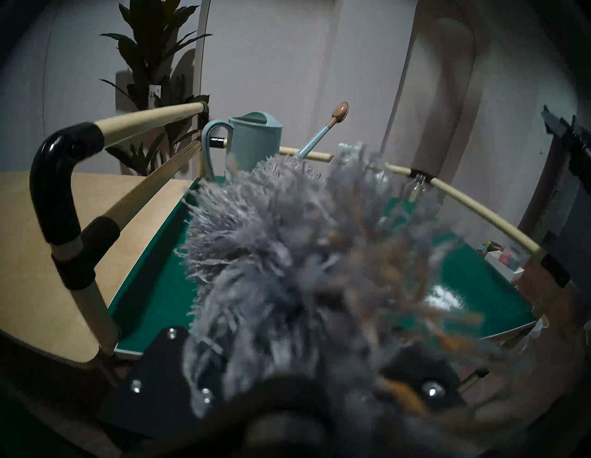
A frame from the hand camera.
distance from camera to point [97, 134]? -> 16.6 centimeters
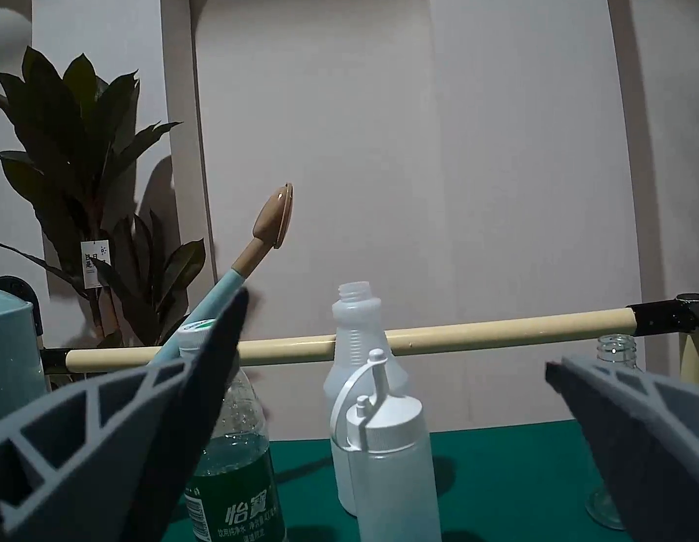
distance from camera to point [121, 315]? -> 139.0 centimeters
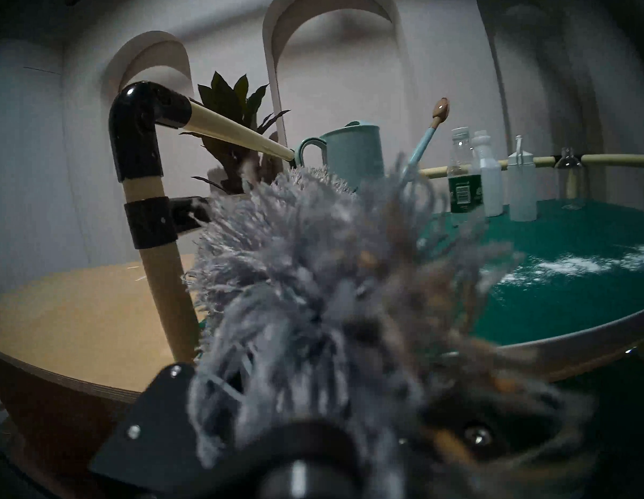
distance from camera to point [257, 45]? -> 135.3 centimeters
